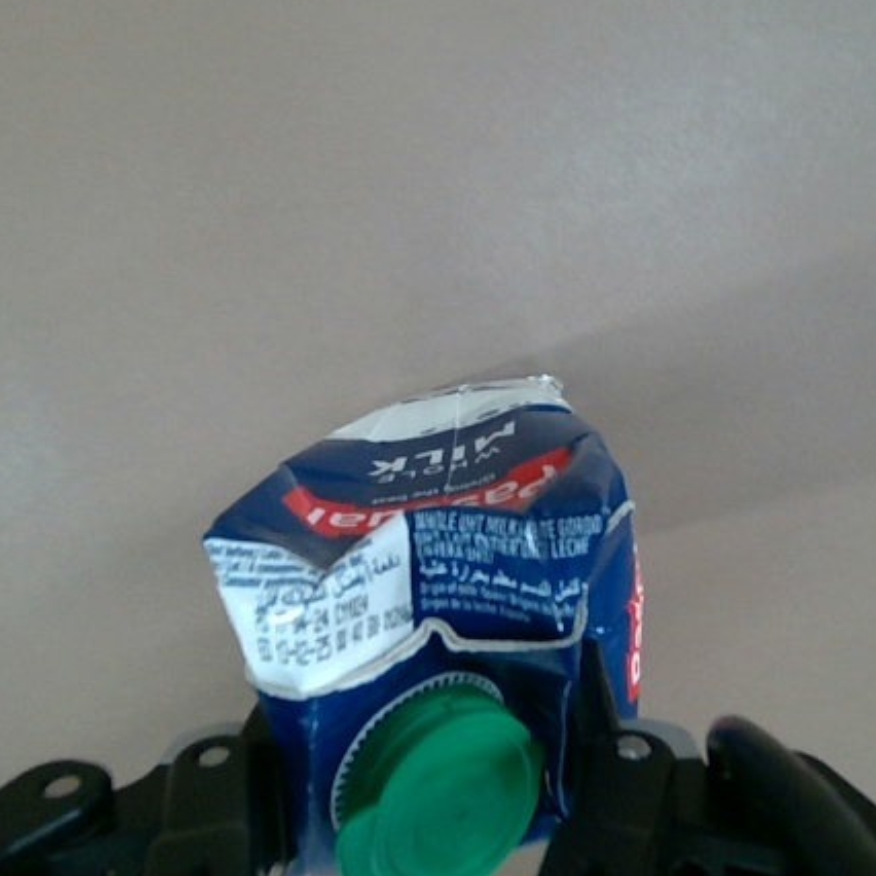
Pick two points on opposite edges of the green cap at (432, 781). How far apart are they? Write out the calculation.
Actual span ≈ 3.1 cm
Edge pixels: (342, 781), (539, 781)
Apparent span = 539 − 342 = 197 px
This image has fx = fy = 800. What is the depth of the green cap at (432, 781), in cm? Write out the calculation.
Depth = focal length × actual span / apparent span = 800 × 3.1 / 197 = 12.6 cm
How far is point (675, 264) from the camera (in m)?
0.315
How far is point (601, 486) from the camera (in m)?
0.140
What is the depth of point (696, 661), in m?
0.330
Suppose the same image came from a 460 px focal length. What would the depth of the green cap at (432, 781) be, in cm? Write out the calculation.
Depth = focal length × actual span / apparent span = 460 × 3.1 / 197 = 7.2 cm
